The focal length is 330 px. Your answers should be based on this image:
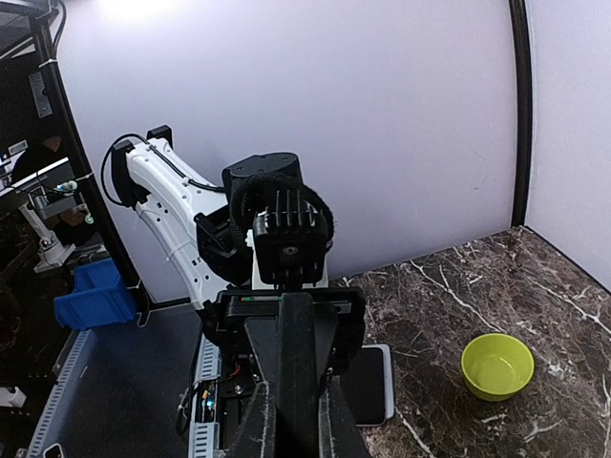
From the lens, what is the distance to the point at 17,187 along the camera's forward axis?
1.949 feet

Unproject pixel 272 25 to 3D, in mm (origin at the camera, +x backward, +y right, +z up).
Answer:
(-519, -44, 375)

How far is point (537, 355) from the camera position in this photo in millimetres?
414

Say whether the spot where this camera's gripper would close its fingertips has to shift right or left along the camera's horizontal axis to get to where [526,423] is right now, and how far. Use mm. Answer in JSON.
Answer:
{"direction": "right", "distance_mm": 323}

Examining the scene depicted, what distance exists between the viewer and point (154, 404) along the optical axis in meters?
0.491

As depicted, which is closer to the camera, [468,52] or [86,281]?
[468,52]

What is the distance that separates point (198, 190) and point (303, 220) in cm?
24.5

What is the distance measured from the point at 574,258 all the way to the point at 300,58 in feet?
2.477

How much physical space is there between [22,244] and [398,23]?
14.036 ft

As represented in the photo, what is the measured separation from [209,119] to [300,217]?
504 millimetres

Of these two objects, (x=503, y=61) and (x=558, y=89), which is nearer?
(x=558, y=89)

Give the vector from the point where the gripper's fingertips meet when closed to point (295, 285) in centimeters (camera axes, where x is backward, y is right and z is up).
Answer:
(-10.4, -0.1, 1.8)

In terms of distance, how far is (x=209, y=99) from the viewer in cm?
56.6

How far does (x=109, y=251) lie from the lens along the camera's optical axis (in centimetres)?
65.8

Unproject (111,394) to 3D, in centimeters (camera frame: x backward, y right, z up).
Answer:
(-51.4, -36.3, -32.2)

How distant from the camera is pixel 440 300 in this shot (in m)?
0.591

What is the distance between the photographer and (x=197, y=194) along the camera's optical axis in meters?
0.359

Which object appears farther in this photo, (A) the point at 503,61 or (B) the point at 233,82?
(A) the point at 503,61

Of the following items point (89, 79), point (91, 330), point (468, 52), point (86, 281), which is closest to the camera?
point (89, 79)

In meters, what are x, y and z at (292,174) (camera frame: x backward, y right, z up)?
(-0.246, -0.003, 0.042)

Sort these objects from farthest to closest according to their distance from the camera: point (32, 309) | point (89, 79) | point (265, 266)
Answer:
point (32, 309)
point (89, 79)
point (265, 266)

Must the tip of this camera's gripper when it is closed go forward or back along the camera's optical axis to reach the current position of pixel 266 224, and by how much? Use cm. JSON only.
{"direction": "forward", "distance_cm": 5.7}

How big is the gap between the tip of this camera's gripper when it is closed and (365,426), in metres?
0.387

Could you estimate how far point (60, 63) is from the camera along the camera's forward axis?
0.475 metres

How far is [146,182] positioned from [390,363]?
45.9cm

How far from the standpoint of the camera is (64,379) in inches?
21.82

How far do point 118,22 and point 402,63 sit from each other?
56.1 centimetres
